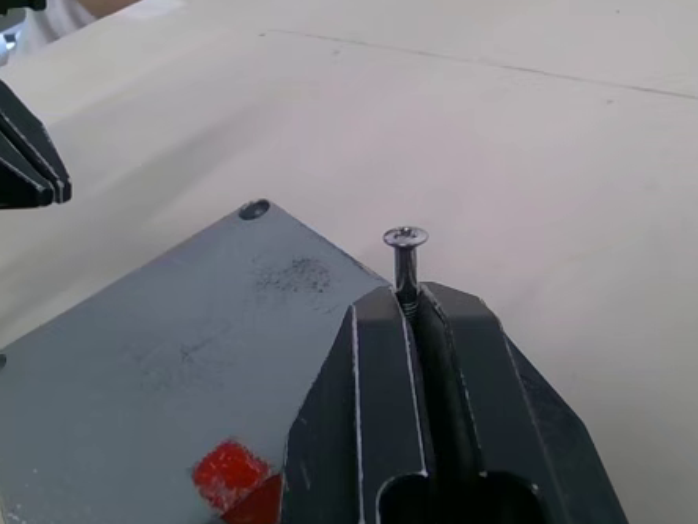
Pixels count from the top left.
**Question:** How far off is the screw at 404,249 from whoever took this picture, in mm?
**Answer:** I'd estimate 108 millimeters.

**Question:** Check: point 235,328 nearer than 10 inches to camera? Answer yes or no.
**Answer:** Yes.

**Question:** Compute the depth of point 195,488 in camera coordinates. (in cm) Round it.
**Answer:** Roughly 10 centimeters from the viewpoint.

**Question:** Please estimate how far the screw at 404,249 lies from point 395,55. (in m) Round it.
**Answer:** Roughly 0.30 meters in a straight line.

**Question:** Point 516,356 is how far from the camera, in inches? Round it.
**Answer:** Close to 3 inches.

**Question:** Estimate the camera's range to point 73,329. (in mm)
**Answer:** I'd say 137 millimeters.

